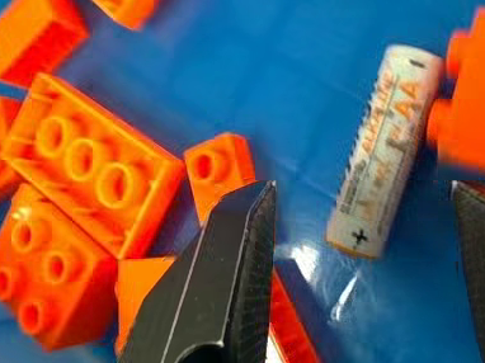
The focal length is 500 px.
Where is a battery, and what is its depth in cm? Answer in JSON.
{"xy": [385, 152], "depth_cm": 10.8}
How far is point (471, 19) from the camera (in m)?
0.116
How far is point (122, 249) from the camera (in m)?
0.131
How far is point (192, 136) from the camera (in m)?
0.143
